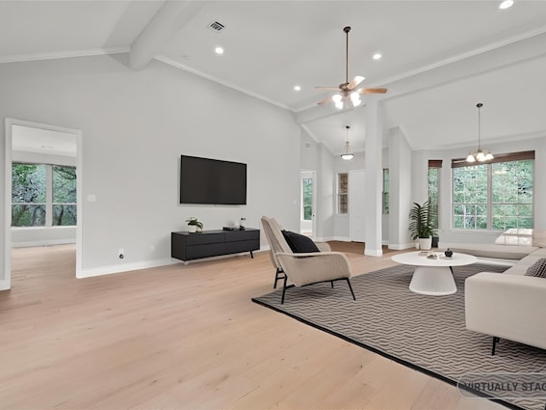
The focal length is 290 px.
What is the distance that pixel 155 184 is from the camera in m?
5.19

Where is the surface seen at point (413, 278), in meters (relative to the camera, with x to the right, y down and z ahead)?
(1.83, 0.95, 3.84)

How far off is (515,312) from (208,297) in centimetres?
282

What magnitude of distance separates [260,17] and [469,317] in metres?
4.28

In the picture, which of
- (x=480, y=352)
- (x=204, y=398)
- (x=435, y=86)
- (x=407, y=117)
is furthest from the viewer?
(x=407, y=117)

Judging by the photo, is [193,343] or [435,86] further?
[435,86]

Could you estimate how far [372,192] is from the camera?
636 centimetres

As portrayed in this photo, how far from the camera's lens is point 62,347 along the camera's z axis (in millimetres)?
2229

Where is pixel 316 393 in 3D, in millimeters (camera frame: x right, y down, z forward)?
(251, 1092, 1711)

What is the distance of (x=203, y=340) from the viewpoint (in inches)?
93.3

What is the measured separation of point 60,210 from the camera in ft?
28.6

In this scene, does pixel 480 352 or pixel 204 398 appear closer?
pixel 204 398

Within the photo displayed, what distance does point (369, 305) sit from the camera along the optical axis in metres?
3.17

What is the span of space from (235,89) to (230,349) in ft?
18.5

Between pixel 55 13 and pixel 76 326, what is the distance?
3.28m

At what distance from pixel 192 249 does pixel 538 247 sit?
5566 mm

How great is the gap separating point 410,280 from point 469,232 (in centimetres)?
498

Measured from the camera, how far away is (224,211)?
628 cm

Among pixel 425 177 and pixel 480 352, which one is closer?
pixel 480 352

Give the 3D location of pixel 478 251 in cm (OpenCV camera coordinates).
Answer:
(319, 72, 462)

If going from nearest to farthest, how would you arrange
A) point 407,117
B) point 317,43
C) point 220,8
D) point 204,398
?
point 204,398 → point 220,8 → point 317,43 → point 407,117

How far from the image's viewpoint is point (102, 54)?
4.56m

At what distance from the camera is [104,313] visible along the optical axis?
9.71ft
